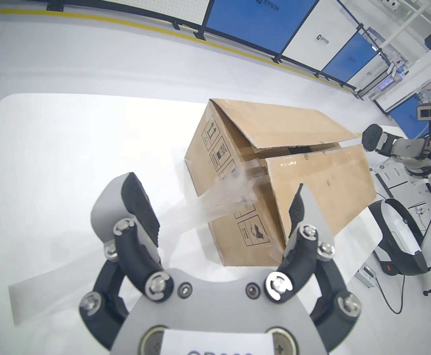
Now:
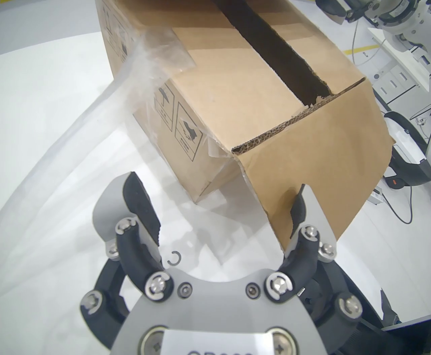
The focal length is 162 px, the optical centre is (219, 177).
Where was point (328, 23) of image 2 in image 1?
[343, 107]
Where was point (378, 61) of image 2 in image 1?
hidden
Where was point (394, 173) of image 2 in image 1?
[389, 259]
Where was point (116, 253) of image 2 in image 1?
on the gripper
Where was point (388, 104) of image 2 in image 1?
[389, 189]
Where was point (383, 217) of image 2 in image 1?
[373, 302]
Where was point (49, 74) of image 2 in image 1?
[136, 129]
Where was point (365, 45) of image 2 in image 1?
hidden
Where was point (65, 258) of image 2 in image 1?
hidden
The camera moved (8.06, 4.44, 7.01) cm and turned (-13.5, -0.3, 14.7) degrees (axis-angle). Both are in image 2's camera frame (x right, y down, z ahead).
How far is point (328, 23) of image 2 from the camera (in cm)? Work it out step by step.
Match in image 1: (343, 107)
Lens distortion: too large to triangulate
Depth by eye ≈ 262.1 cm
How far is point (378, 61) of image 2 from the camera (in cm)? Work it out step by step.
Match in image 1: hidden, so can't triangulate
Depth by eye ≈ 279.4 cm
